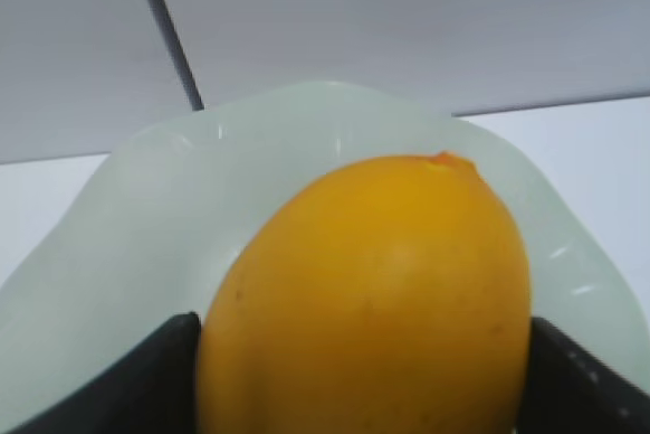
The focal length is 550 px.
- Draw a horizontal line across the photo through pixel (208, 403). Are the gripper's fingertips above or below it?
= above
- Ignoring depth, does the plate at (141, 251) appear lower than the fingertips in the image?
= nope
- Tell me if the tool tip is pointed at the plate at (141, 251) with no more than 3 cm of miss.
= nope
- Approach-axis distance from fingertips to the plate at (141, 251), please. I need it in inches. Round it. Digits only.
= 2
